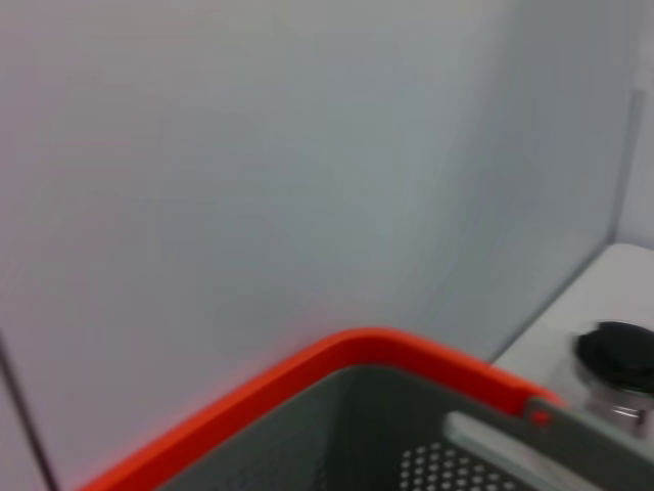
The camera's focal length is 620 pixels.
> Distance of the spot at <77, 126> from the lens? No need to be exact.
0.26 meters
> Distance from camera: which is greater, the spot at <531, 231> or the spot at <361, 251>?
the spot at <531, 231>
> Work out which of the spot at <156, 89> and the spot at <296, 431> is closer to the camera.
the spot at <156, 89>
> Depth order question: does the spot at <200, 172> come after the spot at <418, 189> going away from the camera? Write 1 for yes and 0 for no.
0
